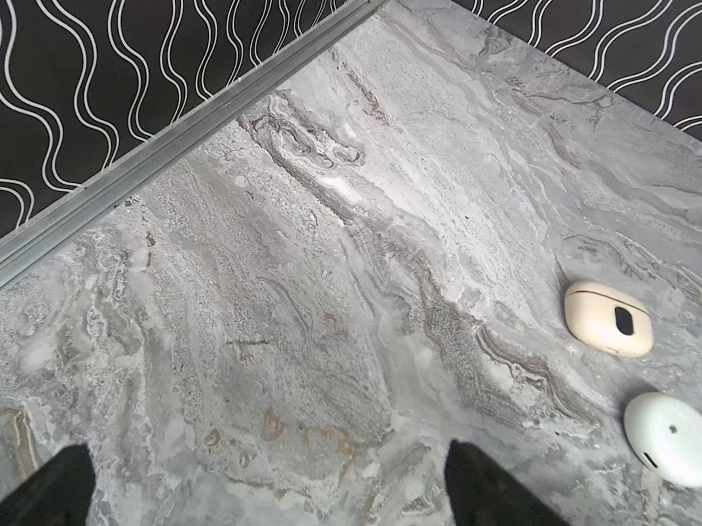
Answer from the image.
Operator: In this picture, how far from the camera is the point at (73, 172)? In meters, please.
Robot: Depth: 0.262 meters.
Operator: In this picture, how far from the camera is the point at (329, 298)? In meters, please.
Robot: Depth: 0.257 meters.
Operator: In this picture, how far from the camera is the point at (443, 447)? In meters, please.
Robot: Depth: 0.238 meters.
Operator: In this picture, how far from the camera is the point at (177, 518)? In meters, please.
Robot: Depth: 0.173 meters.
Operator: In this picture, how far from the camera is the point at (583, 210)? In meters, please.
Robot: Depth: 0.379 meters.
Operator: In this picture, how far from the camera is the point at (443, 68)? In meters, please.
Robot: Depth: 0.427 meters.
